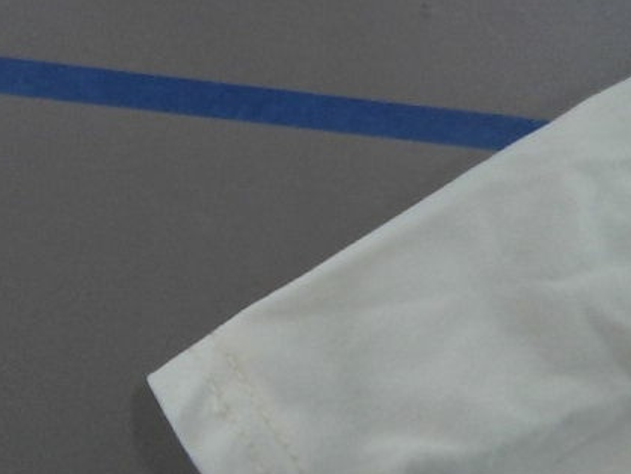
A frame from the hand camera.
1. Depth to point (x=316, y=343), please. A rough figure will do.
approx. 6 in
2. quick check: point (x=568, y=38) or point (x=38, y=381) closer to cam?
point (x=38, y=381)
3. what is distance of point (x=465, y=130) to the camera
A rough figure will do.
approx. 7 in
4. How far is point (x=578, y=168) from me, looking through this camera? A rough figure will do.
approx. 7 in
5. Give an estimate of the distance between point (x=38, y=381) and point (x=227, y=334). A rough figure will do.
approx. 2 in
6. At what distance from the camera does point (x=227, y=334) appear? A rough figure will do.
approx. 6 in
